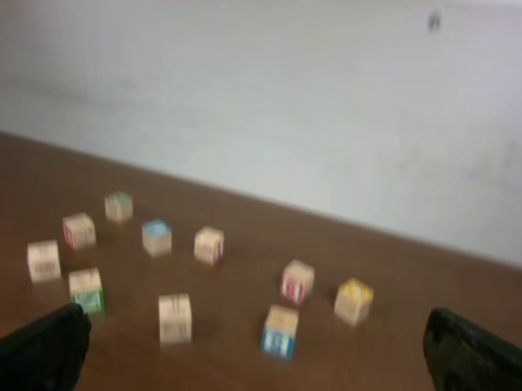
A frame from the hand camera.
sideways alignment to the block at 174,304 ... left 8.2 cm
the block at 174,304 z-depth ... 35.5 cm
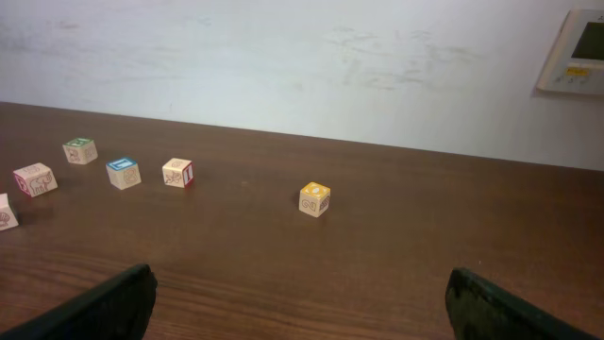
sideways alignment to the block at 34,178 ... left 34.1 cm
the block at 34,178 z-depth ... 38.9 cm
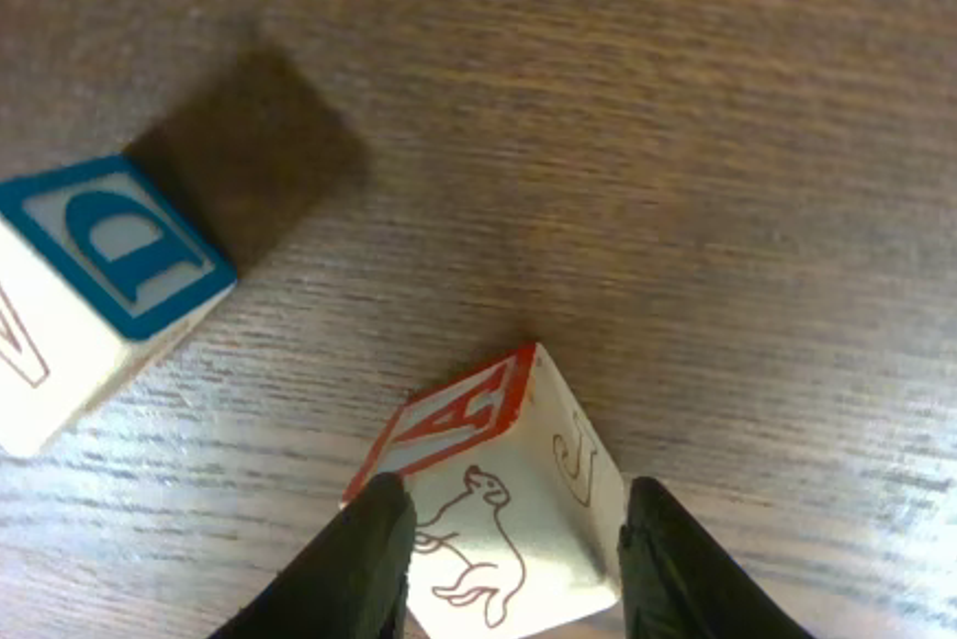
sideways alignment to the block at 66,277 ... left 6.1 cm
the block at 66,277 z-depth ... 9.6 cm
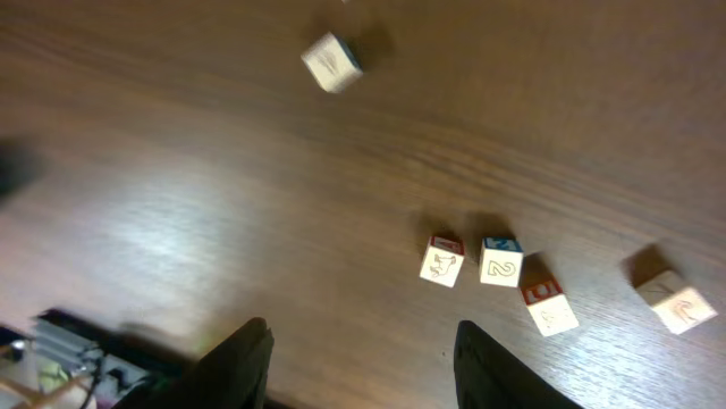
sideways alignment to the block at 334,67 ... left 2.2 cm
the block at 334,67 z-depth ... 29.2 cm
